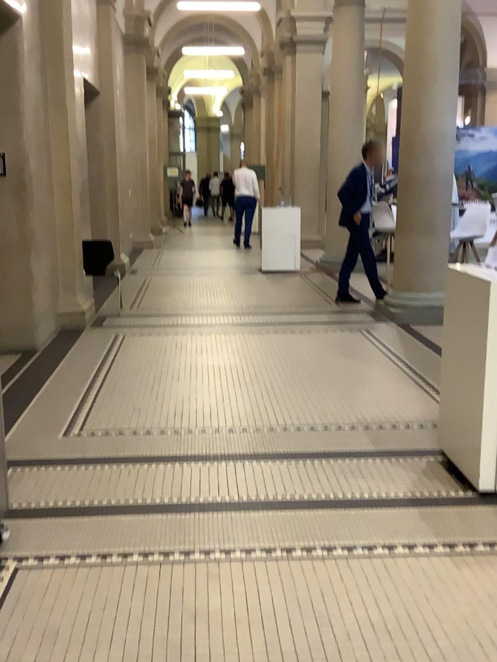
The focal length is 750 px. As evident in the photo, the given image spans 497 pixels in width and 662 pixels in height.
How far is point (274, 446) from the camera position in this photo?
415 cm

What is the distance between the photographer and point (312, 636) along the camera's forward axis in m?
2.43

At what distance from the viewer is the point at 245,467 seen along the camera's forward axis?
3.87 metres

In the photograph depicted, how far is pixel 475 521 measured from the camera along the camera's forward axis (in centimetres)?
327

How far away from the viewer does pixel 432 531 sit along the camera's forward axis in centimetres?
317

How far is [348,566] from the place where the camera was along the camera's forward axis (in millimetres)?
2893

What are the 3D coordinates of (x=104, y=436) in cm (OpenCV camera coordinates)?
(-83, 61, 430)

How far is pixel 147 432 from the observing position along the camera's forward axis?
434 centimetres

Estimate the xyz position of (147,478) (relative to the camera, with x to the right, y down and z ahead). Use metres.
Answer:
(-0.50, 0.73, 3.71)

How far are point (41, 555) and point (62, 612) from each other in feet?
1.41

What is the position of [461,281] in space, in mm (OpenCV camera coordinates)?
(1047, -245, 3722)

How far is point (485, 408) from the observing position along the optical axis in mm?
3350

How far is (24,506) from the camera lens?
339cm
